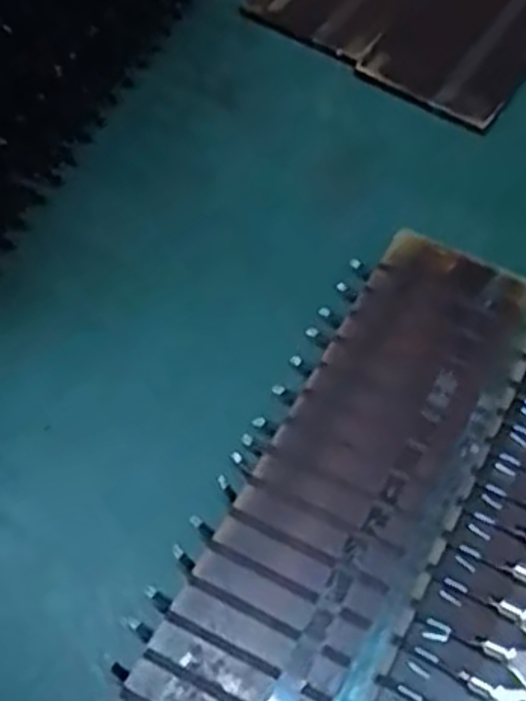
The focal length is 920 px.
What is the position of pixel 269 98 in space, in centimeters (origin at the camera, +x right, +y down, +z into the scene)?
(0.3, -10.9, 39.5)

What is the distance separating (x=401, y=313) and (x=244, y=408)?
0.065 metres

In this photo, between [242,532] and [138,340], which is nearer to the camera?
[242,532]

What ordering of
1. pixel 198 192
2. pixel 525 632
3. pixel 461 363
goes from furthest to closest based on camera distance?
pixel 198 192 > pixel 461 363 > pixel 525 632

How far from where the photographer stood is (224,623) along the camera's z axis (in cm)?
27.3

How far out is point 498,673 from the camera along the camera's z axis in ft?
0.874

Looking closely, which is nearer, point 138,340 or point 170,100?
point 138,340

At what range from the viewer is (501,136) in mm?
378

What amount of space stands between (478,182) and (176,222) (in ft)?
0.400

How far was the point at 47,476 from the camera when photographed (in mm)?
310

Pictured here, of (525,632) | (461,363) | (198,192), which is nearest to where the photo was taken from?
(525,632)

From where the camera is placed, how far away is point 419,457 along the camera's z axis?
0.973 feet

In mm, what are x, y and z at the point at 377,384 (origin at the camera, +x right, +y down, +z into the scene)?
(39, 11, 309)

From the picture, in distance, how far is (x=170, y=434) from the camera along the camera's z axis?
1.021ft

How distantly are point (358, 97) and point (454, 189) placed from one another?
6.4 cm

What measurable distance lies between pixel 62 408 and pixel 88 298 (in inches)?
1.79

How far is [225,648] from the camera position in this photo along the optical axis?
0.270 metres

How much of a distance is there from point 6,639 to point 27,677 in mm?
14

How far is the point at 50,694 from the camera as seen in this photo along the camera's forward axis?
0.897 feet

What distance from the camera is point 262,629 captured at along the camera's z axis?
272mm

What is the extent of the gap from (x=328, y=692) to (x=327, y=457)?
72 millimetres

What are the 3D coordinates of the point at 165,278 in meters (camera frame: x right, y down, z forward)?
(-0.036, -0.027, 0.345)
